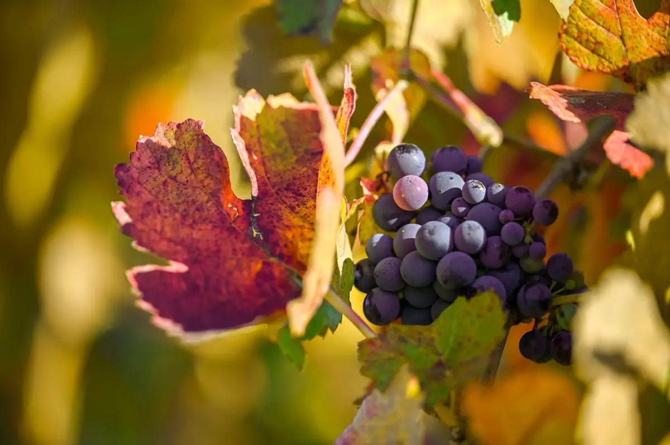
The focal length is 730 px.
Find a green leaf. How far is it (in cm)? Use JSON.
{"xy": [438, 348], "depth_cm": 24.8}
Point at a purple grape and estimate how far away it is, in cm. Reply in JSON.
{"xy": [456, 270], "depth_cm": 25.3}
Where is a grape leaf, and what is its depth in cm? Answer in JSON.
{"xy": [221, 223], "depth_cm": 27.1}
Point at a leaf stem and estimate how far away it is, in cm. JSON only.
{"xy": [349, 314], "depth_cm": 26.4}
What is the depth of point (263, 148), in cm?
27.3
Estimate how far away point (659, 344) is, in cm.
21.9
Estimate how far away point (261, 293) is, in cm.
27.4
